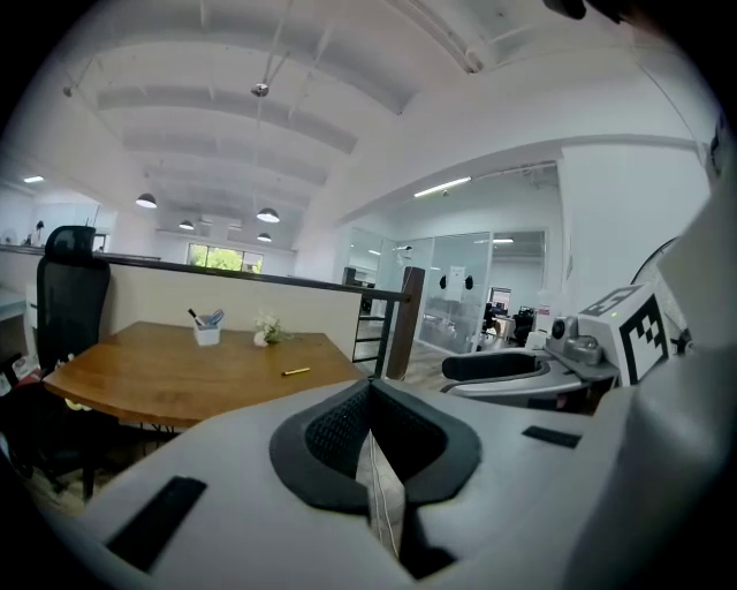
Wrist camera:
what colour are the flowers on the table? mostly white
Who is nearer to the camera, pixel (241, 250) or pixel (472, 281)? Comparing pixel (241, 250) with pixel (472, 281), the nearer to the camera is pixel (472, 281).
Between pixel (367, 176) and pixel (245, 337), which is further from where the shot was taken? Ranking pixel (245, 337) and pixel (367, 176) by depth, the farther comes out as pixel (367, 176).
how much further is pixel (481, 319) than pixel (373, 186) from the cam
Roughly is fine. The difference in camera distance, pixel (481, 319) minus pixel (373, 186), is 0.5 m.
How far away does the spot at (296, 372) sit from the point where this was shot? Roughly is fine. Relative to the camera, the spot at (296, 372) sits at a depth of 0.5 m.
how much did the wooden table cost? can't tell from the photo
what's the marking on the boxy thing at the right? It has a black and white blocky square pattern, like a fiducial marker.
